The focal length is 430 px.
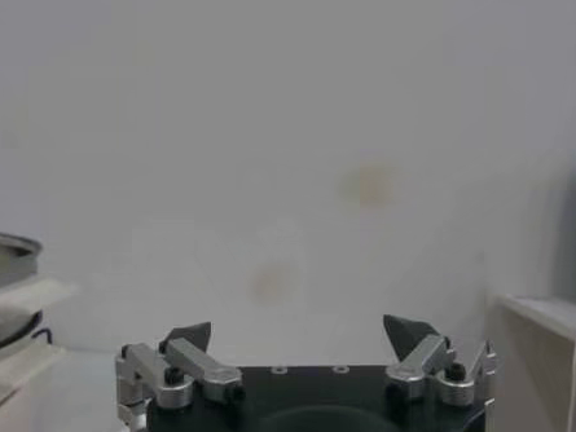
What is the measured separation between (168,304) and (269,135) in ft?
1.07

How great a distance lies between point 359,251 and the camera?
0.71 m

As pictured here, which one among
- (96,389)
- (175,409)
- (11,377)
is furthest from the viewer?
(96,389)

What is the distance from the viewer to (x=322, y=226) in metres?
0.70

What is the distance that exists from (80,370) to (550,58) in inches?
35.22

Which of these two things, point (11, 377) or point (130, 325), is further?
point (130, 325)

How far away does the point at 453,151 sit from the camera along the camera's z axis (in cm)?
70.7

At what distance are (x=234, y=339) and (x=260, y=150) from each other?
31.7 cm

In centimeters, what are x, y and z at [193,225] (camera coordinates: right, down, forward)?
(-15.5, 1.6, 70.0)

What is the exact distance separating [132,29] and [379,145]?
0.44 m

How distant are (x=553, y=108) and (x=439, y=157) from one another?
0.21 metres

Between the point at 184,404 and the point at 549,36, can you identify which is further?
the point at 549,36

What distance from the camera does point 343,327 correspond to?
0.72 metres

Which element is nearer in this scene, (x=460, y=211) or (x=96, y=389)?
(x=96, y=389)

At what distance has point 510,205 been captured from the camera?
716 mm

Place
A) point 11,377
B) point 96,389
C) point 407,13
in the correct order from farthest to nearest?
point 407,13 → point 96,389 → point 11,377

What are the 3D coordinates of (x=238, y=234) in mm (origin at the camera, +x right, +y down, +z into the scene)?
(-81, 31, 702)

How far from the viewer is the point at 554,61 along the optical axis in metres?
0.71

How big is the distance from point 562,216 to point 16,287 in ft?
2.58

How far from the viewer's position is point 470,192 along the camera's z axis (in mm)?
712

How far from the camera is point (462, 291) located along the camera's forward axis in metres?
0.72

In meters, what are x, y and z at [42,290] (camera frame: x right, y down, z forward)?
(-0.218, 0.066, 0.371)

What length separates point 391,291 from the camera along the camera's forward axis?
716 millimetres
